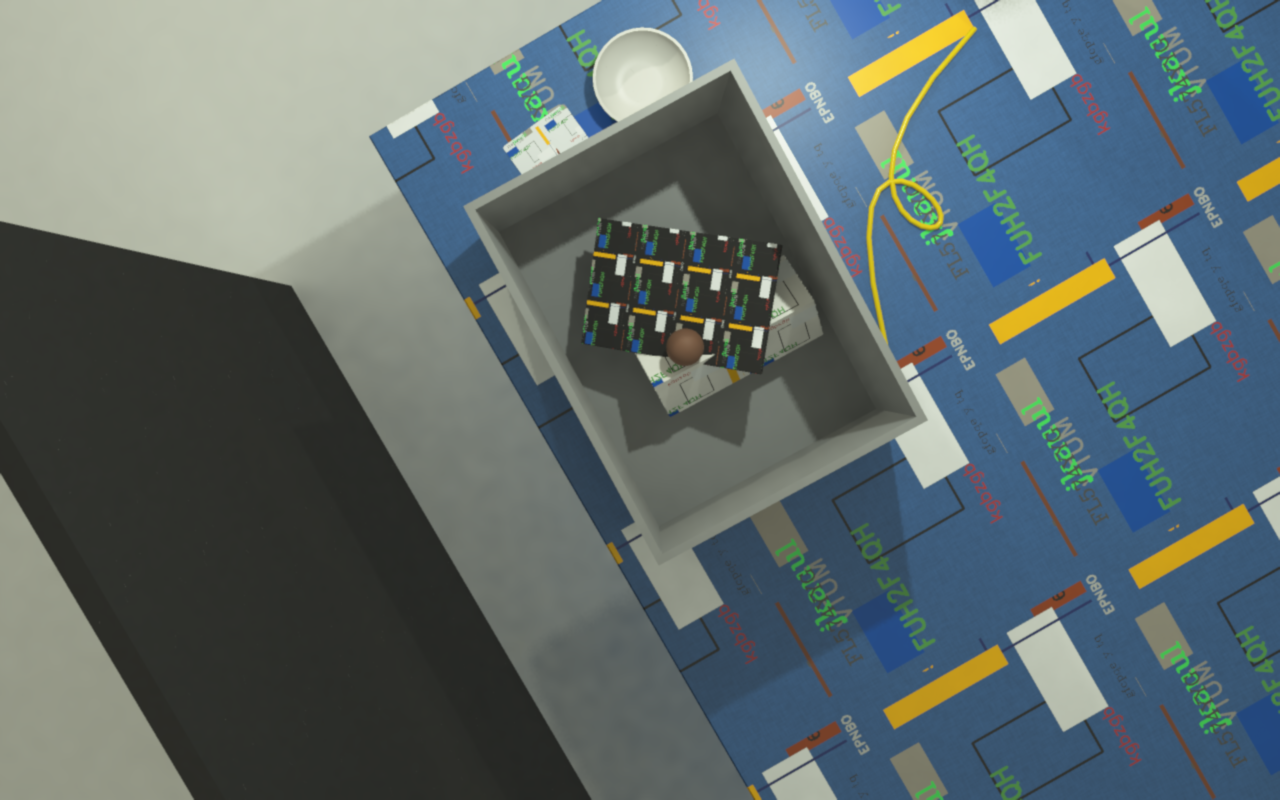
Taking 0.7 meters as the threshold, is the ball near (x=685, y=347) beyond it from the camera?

Yes

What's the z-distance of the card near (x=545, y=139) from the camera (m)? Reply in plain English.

Relative to the camera, the card near (x=545, y=139) sits at a depth of 1.48 meters.

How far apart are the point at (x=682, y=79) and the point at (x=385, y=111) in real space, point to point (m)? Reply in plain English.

The distance from the point at (x=682, y=79) to the point at (x=385, y=111) is 0.78 meters.

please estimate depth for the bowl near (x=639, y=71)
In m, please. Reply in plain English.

The depth of the bowl near (x=639, y=71) is 1.48 meters.

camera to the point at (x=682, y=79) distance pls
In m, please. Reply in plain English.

The camera sees the point at (x=682, y=79) at a depth of 1.47 meters.

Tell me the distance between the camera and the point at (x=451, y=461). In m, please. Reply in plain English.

The point at (x=451, y=461) has a depth from the camera of 2.10 meters.

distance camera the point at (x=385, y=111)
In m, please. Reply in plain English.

The point at (x=385, y=111) is at a depth of 2.09 meters.

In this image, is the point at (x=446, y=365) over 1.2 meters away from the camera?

Yes

